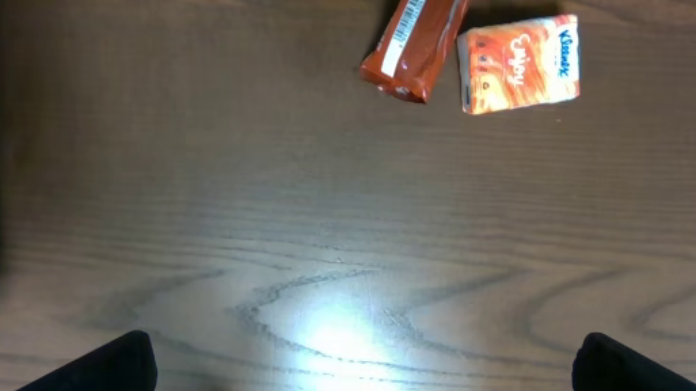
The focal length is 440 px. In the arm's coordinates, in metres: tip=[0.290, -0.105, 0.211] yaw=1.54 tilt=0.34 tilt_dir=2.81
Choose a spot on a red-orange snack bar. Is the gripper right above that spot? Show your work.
Red-orange snack bar: pixel (403, 64)
Going straight down, the gripper lands at: (330, 206)
Error right in the image ≈ 0.046 m
Error up in the image ≈ 0.096 m
Image right, in the arm's axes = (cos(yaw), sin(yaw)) = (cos(1.54), sin(1.54)) = (0.031, 1.000)
Image up, in the arm's axes = (-sin(yaw), cos(yaw)) = (-1.000, 0.031)
Move = error right · image right + error up · image up = 0.046 · (0.031, 1.000) + 0.096 · (-1.000, 0.031) = (-0.095, 0.049) m
Goal = tip + move = (0.290, -0.105) + (-0.095, 0.049) = (0.195, -0.056) m
Distance to move = √((-0.095)² + 0.049²) = 0.107 m
Lined up (within 0.02 m)? 0.107 ≥ 0.02, so no
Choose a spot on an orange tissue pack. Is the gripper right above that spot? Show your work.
Orange tissue pack: pixel (520, 56)
Going straight down, the gripper lands at: (330, 206)
Error right in the image ≈ 0.118 m
Error up in the image ≈ 0.102 m
Image right, in the arm's axes = (cos(yaw), sin(yaw)) = (cos(1.54), sin(1.54)) = (0.031, 1.000)
Image up, in the arm's axes = (-sin(yaw), cos(yaw)) = (-1.000, 0.031)
Move = error right · image right + error up · image up = 0.118 · (0.031, 1.000) + 0.102 · (-1.000, 0.031) = (-0.098, 0.121) m
Goal = tip + move = (0.290, -0.105) + (-0.098, 0.121) = (0.192, 0.016) m
Distance to move = √((-0.098)² + 0.121²) = 0.156 m
Lined up (within 0.02 m)? 0.156 ≥ 0.02, so no
